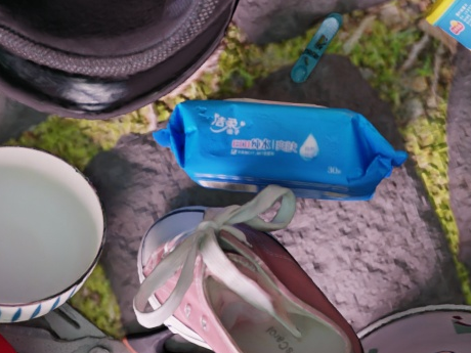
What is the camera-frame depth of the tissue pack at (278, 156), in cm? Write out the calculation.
Edge pixels: (153, 137), (407, 158)
True size across the line of sight ≈ 16.6 cm
Size in pixels = √((407 − 153)² + (158 − 137)²) = 255 px
Focal length ≈ 940 px
Distance from the camera = focal length × true size / size in pixels = 940 × 16.6 / 255 = 61.2 cm
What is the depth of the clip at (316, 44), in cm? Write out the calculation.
Edge pixels: (338, 13), (294, 82)
True size across the line of sight ≈ 5.7 cm
Size in pixels = √((338 − 294)² + (82 − 13)²) = 82 px
Distance from the camera = focal length × true size / size in pixels = 940 × 5.7 / 82 = 65.3 cm
